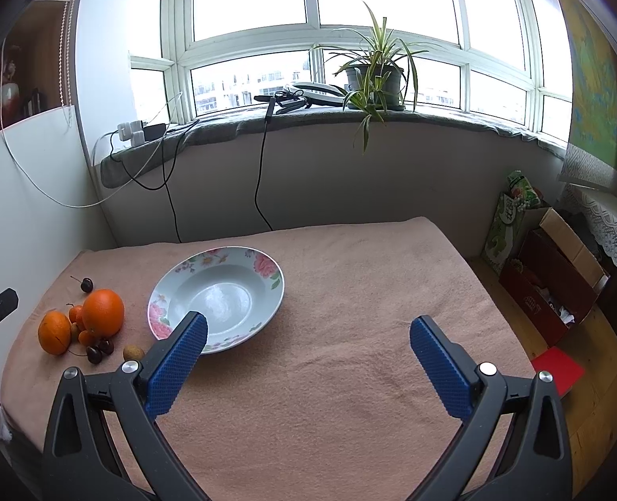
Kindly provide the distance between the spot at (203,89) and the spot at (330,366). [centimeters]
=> Approximately 136.3 cm.
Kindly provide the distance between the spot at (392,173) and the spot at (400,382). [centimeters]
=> Approximately 46.3 cm.
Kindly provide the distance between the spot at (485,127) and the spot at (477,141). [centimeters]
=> Approximately 5.0 cm.
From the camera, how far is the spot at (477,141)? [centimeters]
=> Approximately 47.9 cm.
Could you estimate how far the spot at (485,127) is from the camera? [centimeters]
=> Approximately 45.1 cm.
